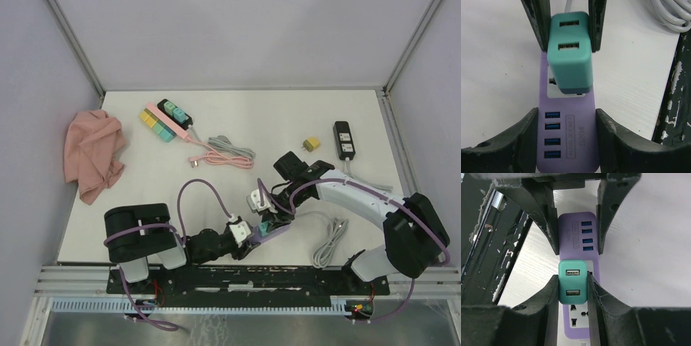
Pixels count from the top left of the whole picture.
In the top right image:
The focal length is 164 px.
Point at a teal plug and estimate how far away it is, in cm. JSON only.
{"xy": [569, 57], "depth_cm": 9.0}
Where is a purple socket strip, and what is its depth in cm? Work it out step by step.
Position in the image: (567, 151)
Edges: (538, 114), (595, 114)
Size in pixels = 595 - 538 = 57 px
Physical size ≈ 4.6 cm
Distance = focal length · physical size / size in pixels = 164 · 4.6 / 57 = 13.2 cm
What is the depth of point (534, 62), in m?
0.198
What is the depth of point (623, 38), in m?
0.212
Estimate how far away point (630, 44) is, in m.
0.208
